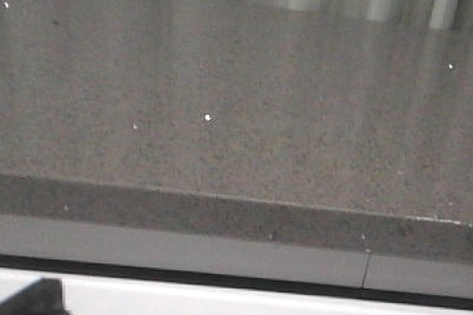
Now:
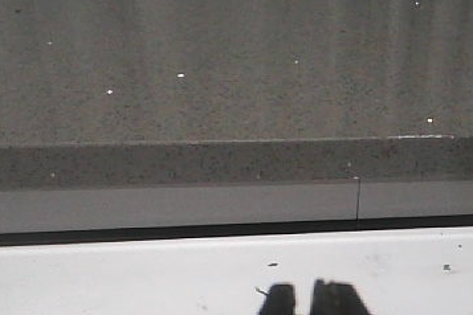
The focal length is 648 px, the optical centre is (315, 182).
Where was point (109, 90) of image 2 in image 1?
[135, 125]
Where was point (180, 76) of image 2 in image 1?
[207, 117]
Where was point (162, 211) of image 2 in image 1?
[169, 255]
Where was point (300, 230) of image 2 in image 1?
[303, 293]
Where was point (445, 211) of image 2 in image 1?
[452, 294]
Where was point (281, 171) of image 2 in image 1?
[293, 234]
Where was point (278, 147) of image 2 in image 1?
[294, 211]
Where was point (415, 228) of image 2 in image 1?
[419, 306]
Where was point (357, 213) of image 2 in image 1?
[362, 283]
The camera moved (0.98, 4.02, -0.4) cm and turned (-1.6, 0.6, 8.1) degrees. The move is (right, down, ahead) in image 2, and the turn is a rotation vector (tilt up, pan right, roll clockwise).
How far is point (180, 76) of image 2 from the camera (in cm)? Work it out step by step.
Match in image 1: (207, 117)
Lens distortion: small
Without the rotation = (207, 117) rotated by (1.6, -0.6, -8.1) degrees = (190, 115)
Shift in y = 115 - 76 = 39 px
Pixels from centre = 115 - 182 = -67 px
Depth = (focal length * move down - pixels from centre * move ahead) / shift = (648 * 4.02 - (-67) * (-0.4)) / 39 = (2604.96 - 26.8) / 39 = 2578.16 / 39 = 66.1 cm
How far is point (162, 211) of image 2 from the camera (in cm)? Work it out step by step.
Match in image 1: (169, 255)
Lens distortion: small
Without the rotation = (169, 255) rotated by (1.6, -0.6, -8.1) degrees = (173, 257)
Shift in y = 257 - 211 = 46 px
Pixels from centre = 257 - 182 = 75 px
Depth = (focal length * move down - pixels from centre * move ahead) / shift = (648 * 4.02 - 75 * (-0.4)) / 46 = (2604.96 - (-30)) / 46 = 2634.96 / 46 = 57.3 cm
